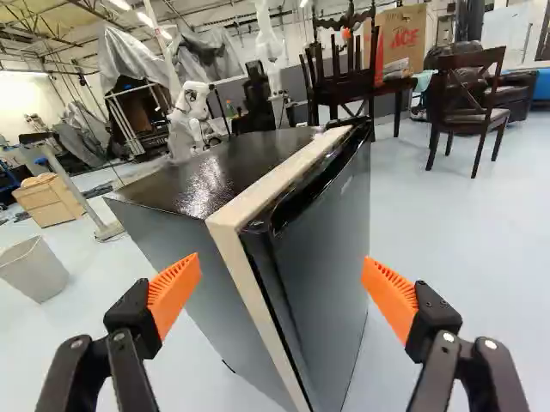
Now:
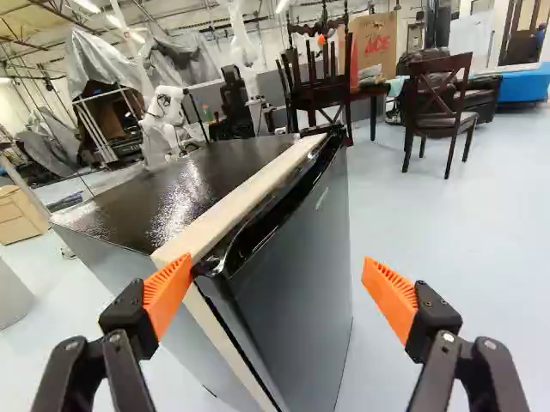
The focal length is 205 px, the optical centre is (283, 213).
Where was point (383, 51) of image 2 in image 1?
[411, 45]
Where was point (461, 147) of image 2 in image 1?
[490, 145]
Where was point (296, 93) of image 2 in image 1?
[319, 88]
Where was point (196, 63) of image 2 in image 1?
[220, 59]
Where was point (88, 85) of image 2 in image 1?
[119, 80]
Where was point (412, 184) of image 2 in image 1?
[435, 183]
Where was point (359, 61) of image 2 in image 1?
[385, 55]
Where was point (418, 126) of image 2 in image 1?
[445, 123]
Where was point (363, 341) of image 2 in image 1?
[377, 332]
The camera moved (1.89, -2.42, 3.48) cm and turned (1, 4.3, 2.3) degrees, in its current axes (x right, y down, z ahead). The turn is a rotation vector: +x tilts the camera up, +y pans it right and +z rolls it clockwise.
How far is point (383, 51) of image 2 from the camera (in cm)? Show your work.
In image 1: (411, 45)
Lens distortion: small
With the camera's turn undone = (411, 45) rotated by (-1, -4.3, -2.3) degrees = (383, 53)
Parallax in y = 53 - 51 = 2 px, too small to triangulate
Depth by eye ≈ 216.1 cm
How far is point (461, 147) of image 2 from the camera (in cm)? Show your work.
In image 1: (490, 145)
Lens distortion: small
With the camera's turn undone = (490, 145) rotated by (-1, -4.3, -2.3) degrees = (458, 146)
Parallax in x = 458 - 461 = -3 px, too small to triangulate
Depth by eye ≈ 222.8 cm
